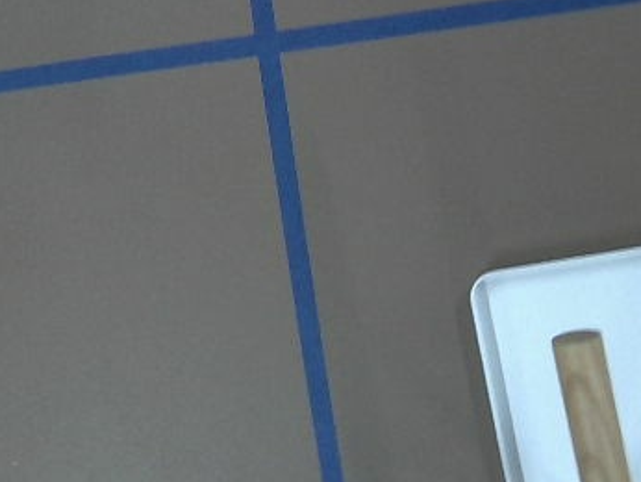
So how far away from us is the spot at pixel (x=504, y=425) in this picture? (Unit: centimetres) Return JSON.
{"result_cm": 38}
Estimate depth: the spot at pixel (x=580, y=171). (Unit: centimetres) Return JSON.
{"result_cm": 36}
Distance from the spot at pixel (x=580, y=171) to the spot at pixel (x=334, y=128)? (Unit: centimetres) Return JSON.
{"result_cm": 11}
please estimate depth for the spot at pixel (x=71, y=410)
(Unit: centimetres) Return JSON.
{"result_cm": 43}
